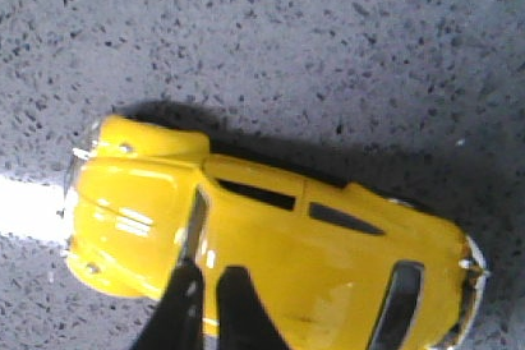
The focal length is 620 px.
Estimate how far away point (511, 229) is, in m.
0.172
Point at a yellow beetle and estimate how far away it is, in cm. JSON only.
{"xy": [368, 282], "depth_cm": 14.6}
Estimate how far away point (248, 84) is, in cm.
17.9
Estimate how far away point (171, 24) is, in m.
0.182
